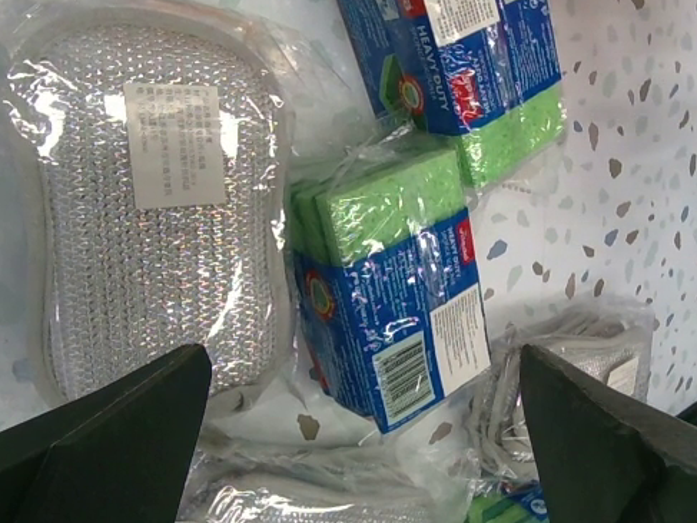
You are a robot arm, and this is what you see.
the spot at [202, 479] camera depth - 9 in
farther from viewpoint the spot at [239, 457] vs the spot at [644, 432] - the spot at [239, 457]
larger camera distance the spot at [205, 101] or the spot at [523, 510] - the spot at [523, 510]
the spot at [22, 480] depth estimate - 3 in
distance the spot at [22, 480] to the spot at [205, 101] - 6 in
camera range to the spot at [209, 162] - 8 in
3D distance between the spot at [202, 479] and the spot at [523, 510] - 9 in
